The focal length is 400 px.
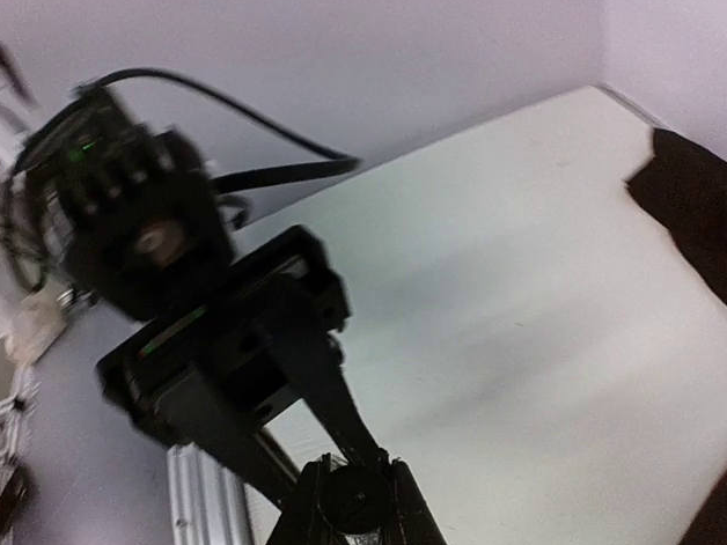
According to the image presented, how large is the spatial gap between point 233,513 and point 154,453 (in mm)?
149

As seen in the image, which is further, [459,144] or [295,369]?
[459,144]

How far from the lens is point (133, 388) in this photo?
0.374 ft

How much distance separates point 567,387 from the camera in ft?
1.092

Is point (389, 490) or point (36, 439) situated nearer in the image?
point (389, 490)

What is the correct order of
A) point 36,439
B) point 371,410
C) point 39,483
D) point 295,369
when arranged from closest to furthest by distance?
1. point 295,369
2. point 371,410
3. point 39,483
4. point 36,439

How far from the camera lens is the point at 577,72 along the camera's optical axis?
58.1 cm

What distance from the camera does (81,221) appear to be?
6.8cm

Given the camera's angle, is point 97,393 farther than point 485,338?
Yes

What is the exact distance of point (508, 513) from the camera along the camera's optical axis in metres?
0.284

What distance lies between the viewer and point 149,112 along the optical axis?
47.4cm

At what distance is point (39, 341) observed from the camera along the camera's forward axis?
0.606 meters

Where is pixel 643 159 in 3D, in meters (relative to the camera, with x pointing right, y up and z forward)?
(0.400, 0.162, 0.458)

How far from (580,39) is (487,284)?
485mm

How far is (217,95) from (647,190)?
584 millimetres

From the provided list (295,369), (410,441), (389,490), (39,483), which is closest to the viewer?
(389,490)

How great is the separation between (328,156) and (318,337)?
0.518m

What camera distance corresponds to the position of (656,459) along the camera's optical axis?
0.260 metres

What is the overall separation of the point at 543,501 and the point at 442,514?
0.089 metres

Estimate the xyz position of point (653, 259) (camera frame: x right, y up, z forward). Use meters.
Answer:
(0.330, 0.015, 0.372)

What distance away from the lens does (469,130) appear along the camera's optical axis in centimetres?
60.5

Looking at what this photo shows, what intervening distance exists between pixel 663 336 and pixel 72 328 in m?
0.936

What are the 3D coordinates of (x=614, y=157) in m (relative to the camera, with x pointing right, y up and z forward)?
(0.357, 0.163, 0.476)
